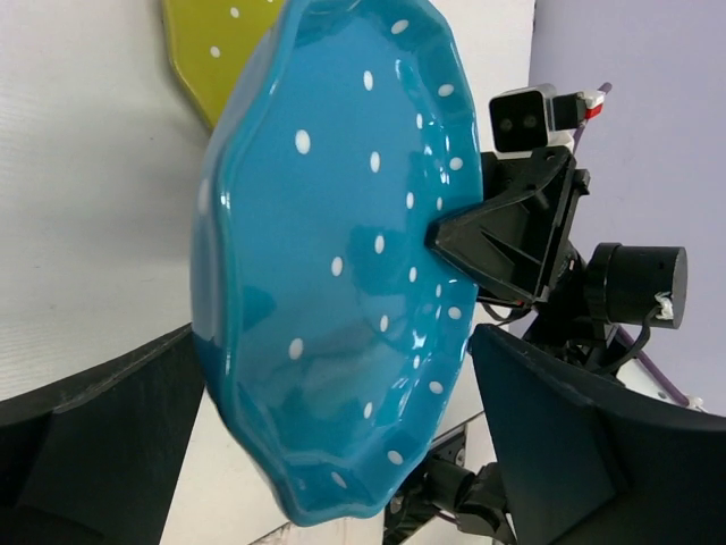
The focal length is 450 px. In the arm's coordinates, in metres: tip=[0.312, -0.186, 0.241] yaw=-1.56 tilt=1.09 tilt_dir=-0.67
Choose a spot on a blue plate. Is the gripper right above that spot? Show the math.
Blue plate: pixel (331, 323)
Spot straight below the gripper: (317, 324)
Error right in the picture ≈ 0.008 m
Error up in the picture ≈ -0.001 m
Picture right, in the arm's axes = (cos(yaw), sin(yaw)) = (cos(-1.56), sin(-1.56)) = (0.011, -1.000)
Picture up, in the arm's axes = (-sin(yaw), cos(yaw)) = (1.000, 0.011)
Move = error right × picture right + error up × picture up = 0.008 × (0.011, -1.000) + (-0.001) × (1.000, 0.011) = (-0.001, -0.008) m
Target = tip + move = (0.312, -0.186) + (-0.001, -0.008) = (0.311, -0.194) m
Distance to move = √((-0.001)² + (-0.008)²) = 0.008 m
Lined up (within 0.02 m)? 0.008 < 0.02, so yes
